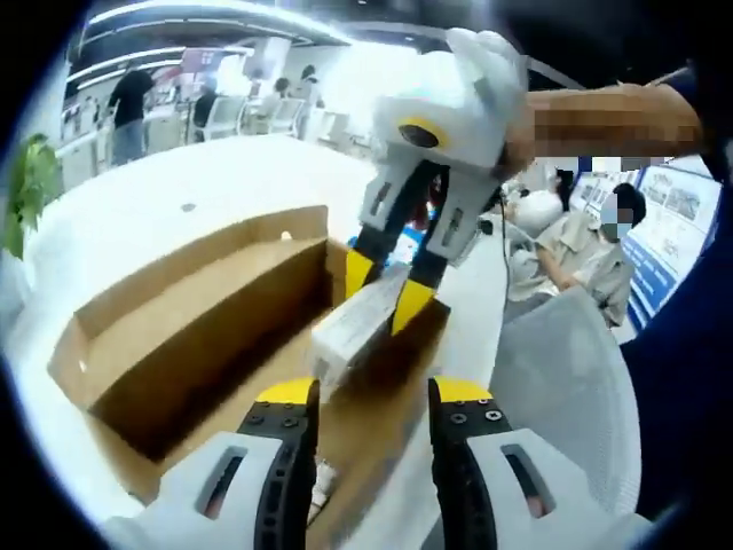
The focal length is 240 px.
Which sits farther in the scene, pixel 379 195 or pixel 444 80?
pixel 379 195

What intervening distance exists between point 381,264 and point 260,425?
139 mm

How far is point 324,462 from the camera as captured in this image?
14.5cm

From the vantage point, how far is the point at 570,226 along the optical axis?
85.0cm

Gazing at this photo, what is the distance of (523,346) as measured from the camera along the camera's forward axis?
11.84 inches

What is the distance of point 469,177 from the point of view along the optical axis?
0.457 ft

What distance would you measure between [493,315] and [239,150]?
93.1cm

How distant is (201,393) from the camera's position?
0.16m

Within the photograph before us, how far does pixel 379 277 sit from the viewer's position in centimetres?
18.6

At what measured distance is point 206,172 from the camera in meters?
0.51

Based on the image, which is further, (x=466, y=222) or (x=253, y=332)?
(x=253, y=332)

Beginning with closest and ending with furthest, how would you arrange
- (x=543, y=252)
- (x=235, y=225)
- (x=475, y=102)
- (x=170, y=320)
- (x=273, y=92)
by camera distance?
(x=475, y=102), (x=170, y=320), (x=235, y=225), (x=543, y=252), (x=273, y=92)

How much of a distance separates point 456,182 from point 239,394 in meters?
0.25

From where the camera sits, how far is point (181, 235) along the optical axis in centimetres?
30.8

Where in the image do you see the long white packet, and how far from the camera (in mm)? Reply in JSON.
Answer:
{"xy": [349, 327], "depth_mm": 140}

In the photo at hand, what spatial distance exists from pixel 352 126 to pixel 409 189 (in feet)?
16.65

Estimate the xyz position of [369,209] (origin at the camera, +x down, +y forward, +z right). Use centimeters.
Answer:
(-4.6, 17.1, -0.5)

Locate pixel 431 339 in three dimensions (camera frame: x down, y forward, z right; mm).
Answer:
(62, 214, 51)
